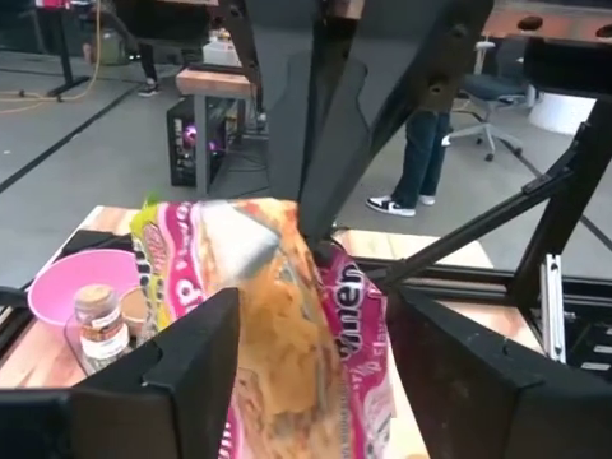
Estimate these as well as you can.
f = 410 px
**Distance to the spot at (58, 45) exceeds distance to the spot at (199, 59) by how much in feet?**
7.6

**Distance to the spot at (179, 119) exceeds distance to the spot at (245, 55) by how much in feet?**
7.5

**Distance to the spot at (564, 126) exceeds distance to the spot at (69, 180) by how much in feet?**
4.3

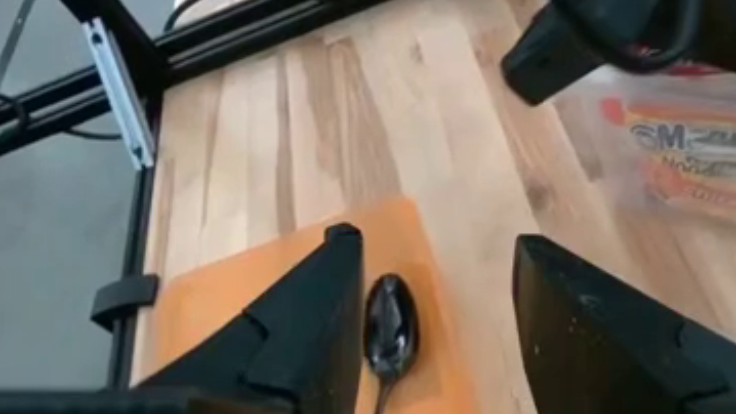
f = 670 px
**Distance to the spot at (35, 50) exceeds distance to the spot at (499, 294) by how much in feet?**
7.7

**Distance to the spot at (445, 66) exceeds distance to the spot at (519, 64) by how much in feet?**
1.2

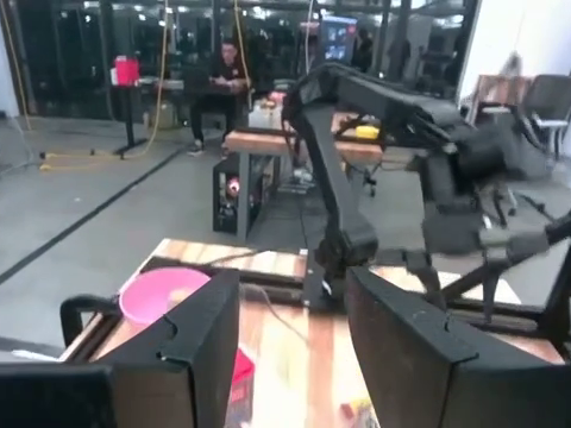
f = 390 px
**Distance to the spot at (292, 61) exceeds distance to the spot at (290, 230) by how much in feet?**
7.4

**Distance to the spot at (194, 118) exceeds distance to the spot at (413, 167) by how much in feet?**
13.6

